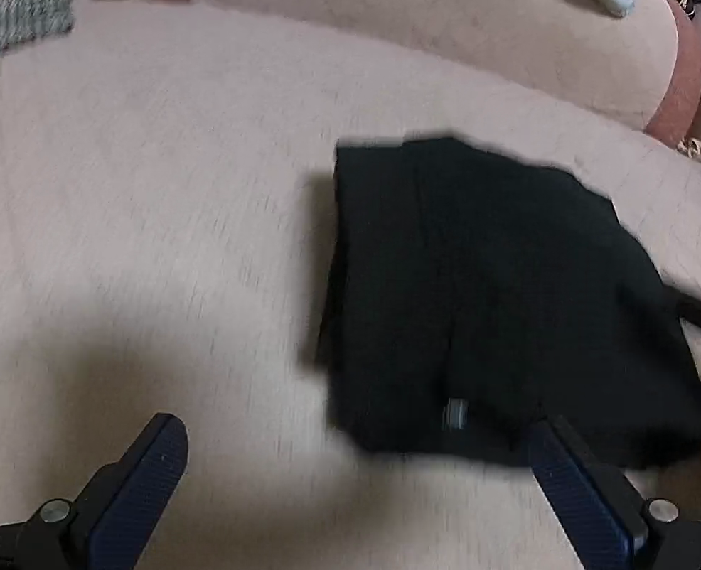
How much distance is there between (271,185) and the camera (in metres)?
0.242

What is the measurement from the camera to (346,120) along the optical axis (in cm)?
29.8

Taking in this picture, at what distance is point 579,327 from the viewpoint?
0.165m

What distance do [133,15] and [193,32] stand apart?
0.090m

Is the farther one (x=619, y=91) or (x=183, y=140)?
(x=619, y=91)

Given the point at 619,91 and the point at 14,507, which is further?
the point at 619,91

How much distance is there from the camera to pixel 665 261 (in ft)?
0.977

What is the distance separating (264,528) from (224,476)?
25 mm

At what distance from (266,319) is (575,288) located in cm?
13.9

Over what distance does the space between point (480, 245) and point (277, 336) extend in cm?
9.6

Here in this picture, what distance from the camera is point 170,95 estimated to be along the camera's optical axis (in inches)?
10.85

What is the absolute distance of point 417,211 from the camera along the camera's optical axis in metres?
0.187

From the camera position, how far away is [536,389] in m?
0.149

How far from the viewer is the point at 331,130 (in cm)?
28.7

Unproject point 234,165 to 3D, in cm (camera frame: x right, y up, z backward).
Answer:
(-6.8, 7.1, -24.6)

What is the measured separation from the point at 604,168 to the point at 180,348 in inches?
15.48

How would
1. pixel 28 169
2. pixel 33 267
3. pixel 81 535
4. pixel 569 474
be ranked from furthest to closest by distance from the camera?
pixel 28 169
pixel 33 267
pixel 569 474
pixel 81 535

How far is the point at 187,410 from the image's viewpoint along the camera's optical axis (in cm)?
16.0

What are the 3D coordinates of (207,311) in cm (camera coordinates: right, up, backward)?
(-6.4, -1.2, -18.8)

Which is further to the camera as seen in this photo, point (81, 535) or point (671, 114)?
point (671, 114)

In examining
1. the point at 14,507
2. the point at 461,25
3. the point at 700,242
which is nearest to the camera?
the point at 14,507

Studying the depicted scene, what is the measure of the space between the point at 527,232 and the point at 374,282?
0.259 ft

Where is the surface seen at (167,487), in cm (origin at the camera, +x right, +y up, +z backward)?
(-4.6, -5.0, -9.4)
